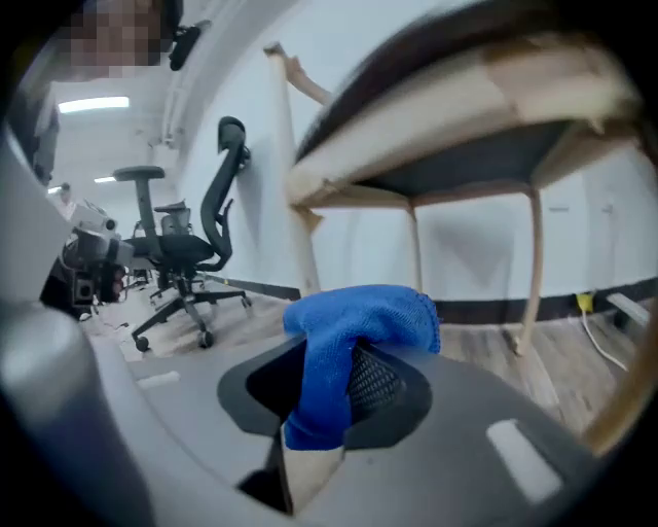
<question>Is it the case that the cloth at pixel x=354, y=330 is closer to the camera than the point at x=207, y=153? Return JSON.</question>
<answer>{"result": true}</answer>
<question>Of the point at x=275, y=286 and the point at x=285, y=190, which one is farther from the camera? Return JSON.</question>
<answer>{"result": "point at x=275, y=286"}</answer>
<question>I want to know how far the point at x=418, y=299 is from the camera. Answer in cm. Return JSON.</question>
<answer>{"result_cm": 8.8}</answer>
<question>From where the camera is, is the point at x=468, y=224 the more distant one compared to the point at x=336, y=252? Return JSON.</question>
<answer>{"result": false}</answer>
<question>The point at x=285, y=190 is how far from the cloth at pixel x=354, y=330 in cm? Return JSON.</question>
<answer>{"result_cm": 16.2}</answer>
